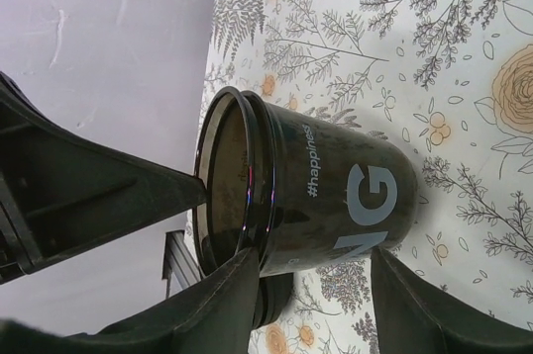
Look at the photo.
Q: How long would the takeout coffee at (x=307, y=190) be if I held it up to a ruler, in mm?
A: I make the takeout coffee at (x=307, y=190) about 115 mm.
